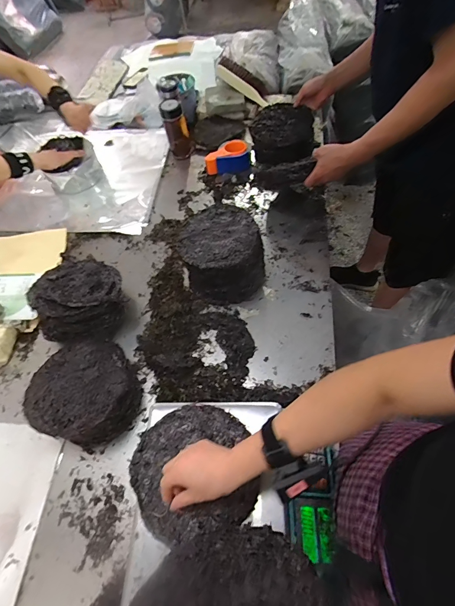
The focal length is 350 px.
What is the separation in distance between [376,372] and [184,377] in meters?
0.521

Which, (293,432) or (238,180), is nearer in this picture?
(293,432)

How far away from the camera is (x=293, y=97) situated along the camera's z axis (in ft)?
4.103

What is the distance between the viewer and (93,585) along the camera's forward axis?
628mm

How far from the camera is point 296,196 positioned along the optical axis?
1.138 meters

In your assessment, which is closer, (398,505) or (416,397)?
(416,397)

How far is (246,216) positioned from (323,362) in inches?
15.69

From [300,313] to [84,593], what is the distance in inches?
27.85

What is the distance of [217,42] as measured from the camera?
1.572 metres

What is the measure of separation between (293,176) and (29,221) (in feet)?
3.193

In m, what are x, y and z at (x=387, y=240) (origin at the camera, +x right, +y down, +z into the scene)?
(0.642, -0.252, 1.394)

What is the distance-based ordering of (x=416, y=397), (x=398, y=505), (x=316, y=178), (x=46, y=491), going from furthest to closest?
(x=316, y=178) → (x=46, y=491) → (x=398, y=505) → (x=416, y=397)

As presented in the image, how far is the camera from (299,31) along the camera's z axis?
1.380 meters

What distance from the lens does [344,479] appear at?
49.4 centimetres

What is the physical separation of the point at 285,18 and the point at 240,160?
809 mm

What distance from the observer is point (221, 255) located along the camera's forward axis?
2.693 ft

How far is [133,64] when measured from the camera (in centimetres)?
165.0

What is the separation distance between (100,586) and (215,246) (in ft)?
2.330

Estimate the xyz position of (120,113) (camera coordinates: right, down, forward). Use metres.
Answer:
(-0.399, -0.710, 1.301)

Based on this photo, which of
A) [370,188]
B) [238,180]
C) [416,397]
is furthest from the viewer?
[370,188]

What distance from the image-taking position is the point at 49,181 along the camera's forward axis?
1178mm

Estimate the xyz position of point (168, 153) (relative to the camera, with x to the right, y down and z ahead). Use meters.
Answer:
(-0.209, -0.530, 1.237)

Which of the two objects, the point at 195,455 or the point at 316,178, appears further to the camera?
the point at 316,178
